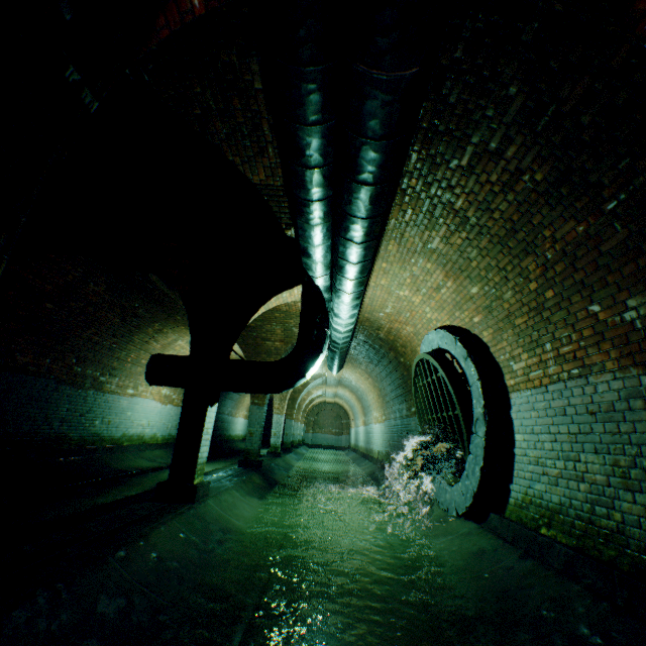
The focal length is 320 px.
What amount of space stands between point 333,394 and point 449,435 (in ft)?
67.3

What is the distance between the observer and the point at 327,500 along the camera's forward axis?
8391mm

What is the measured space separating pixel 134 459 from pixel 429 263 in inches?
452

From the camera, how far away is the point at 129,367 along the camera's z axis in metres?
11.1

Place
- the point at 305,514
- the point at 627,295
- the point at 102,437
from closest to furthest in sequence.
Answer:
1. the point at 627,295
2. the point at 305,514
3. the point at 102,437

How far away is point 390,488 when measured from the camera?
945 cm

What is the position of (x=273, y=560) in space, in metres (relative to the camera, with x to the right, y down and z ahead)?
(-0.60, 2.87, 3.90)

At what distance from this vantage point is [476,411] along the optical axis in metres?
4.98

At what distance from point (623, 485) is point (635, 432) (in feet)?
1.61

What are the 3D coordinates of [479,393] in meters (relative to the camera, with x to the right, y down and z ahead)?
(2.38, 1.07, 4.91)

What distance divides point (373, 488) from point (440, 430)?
4.65 metres

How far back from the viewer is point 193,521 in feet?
13.9

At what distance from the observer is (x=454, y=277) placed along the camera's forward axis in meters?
5.30

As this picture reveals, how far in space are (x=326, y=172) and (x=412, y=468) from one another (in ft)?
28.5

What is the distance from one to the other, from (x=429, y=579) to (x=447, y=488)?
2.46 metres

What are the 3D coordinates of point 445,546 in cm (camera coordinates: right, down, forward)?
(178, 324, 469)

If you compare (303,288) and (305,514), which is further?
(305,514)

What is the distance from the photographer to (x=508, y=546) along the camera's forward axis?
4031mm

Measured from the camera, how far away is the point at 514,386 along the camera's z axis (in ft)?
14.8

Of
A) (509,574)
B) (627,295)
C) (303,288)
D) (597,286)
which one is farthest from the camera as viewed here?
(303,288)

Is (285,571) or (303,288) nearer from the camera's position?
(285,571)

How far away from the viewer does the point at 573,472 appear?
132 inches

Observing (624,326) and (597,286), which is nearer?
(624,326)
